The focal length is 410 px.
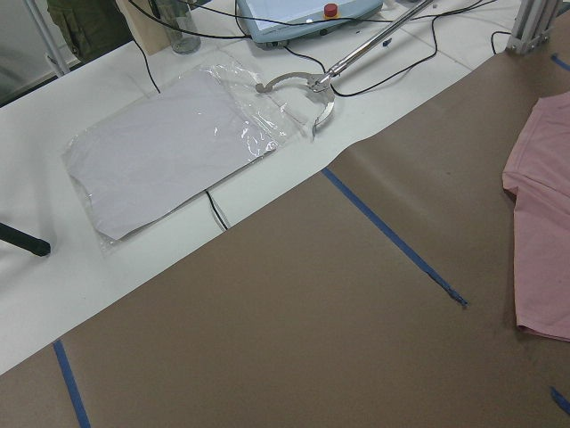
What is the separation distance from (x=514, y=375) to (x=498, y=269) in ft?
0.378

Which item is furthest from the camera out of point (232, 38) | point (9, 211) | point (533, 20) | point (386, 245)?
point (232, 38)

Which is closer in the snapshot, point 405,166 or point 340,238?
point 340,238

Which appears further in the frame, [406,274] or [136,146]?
[136,146]

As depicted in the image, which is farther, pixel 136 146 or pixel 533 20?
pixel 136 146

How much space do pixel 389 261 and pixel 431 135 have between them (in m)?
0.209

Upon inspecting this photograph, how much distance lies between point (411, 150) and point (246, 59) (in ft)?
1.620

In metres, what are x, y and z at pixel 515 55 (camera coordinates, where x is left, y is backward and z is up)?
(-0.361, -0.648, 0.252)

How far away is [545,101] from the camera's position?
591 mm

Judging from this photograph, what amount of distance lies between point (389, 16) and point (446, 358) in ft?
2.523

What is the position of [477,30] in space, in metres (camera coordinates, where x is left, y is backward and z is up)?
(-0.400, -0.858, 0.386)

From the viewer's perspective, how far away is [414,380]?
418mm

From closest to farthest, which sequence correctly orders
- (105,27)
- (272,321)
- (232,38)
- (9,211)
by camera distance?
(272,321) < (9,211) < (232,38) < (105,27)

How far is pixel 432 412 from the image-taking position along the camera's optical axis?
40.0 cm

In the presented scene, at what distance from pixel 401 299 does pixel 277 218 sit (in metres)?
0.185

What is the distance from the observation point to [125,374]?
46.2cm

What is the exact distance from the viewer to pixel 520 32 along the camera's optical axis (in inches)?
24.43

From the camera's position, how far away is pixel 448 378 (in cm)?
41.5

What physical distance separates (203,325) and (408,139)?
0.373 meters

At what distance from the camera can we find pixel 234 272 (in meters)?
0.512

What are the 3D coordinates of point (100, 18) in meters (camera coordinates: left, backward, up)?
(0.524, -1.169, 0.561)

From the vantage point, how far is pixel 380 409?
40.8cm

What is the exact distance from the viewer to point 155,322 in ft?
1.613
